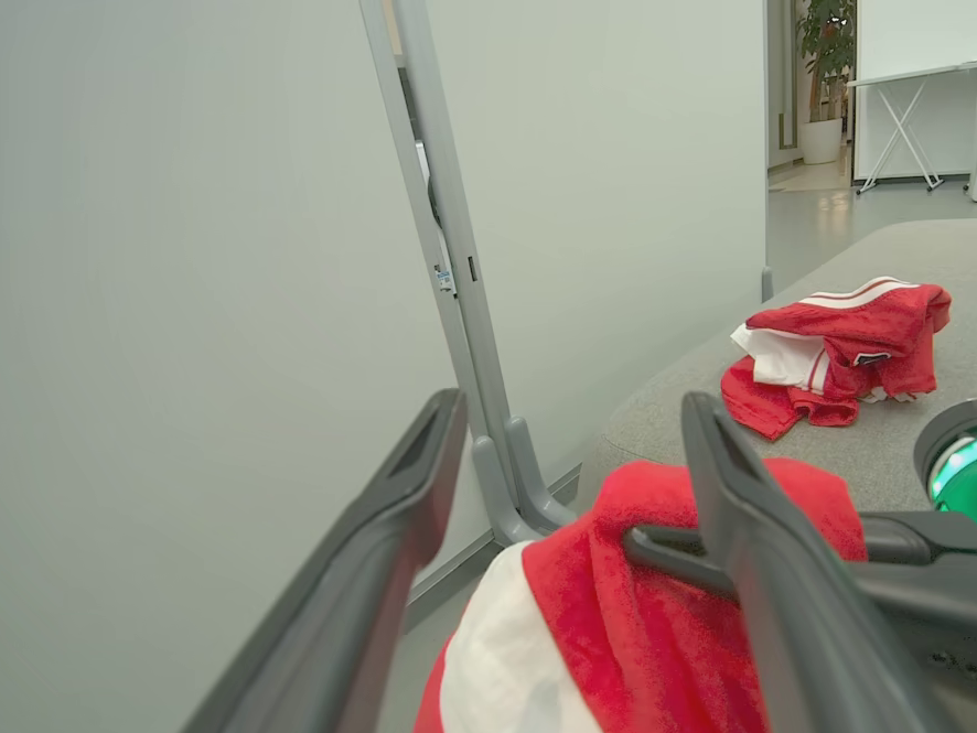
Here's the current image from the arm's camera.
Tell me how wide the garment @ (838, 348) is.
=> 0.112 m.
